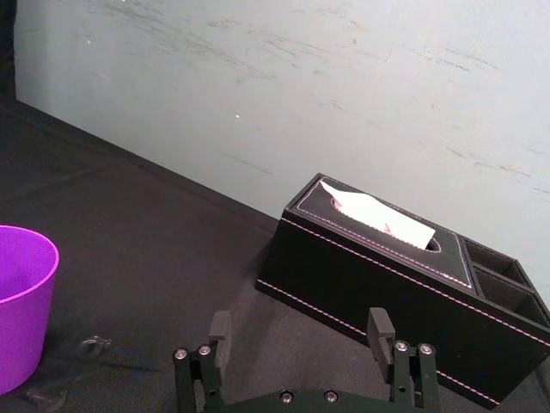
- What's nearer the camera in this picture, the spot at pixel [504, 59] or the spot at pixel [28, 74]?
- The spot at pixel [504, 59]
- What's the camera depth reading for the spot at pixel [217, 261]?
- Approximately 0.357 metres
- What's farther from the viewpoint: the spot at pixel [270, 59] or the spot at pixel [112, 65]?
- The spot at pixel [112, 65]
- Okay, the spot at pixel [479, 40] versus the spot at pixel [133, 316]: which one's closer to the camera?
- The spot at pixel [133, 316]
